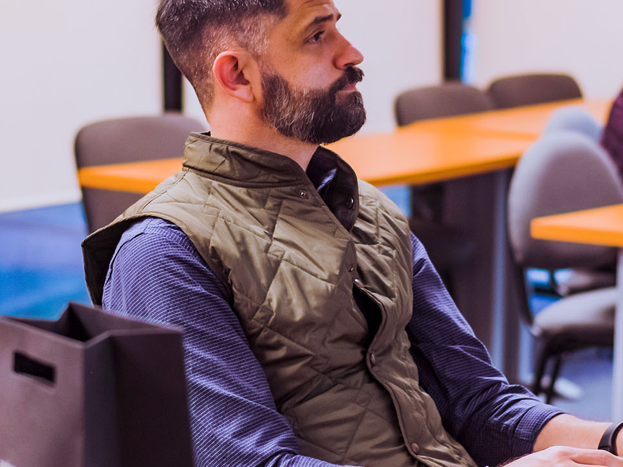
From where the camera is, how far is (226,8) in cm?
176

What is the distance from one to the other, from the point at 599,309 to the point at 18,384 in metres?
2.48

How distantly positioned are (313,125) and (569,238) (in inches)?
58.6

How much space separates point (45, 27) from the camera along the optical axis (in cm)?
554

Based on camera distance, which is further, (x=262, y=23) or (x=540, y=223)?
(x=540, y=223)

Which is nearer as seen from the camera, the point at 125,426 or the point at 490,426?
the point at 125,426

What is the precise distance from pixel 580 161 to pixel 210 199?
6.61 ft

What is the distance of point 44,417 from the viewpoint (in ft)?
3.51

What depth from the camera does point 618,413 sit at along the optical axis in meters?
3.14

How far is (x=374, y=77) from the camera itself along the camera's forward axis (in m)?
7.07

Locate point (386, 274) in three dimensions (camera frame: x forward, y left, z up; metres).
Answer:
(1.76, -0.10, -0.06)

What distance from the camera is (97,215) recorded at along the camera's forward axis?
3643 millimetres

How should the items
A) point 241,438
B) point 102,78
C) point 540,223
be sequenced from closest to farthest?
point 241,438 → point 540,223 → point 102,78

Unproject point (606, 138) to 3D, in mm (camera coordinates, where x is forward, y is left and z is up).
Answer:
(3814, -874, 281)

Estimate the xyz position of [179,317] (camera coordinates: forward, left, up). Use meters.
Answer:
(1.52, 0.16, -0.10)

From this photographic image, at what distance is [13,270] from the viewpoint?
572 cm

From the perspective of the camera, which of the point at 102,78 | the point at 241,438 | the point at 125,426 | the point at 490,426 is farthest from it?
the point at 102,78

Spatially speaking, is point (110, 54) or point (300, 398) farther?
point (110, 54)

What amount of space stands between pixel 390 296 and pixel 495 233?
8.70 ft

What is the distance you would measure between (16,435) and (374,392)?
68 centimetres

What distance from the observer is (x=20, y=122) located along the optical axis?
5.50m

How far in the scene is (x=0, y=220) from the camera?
5.55 m

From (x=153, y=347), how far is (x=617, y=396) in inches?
89.4
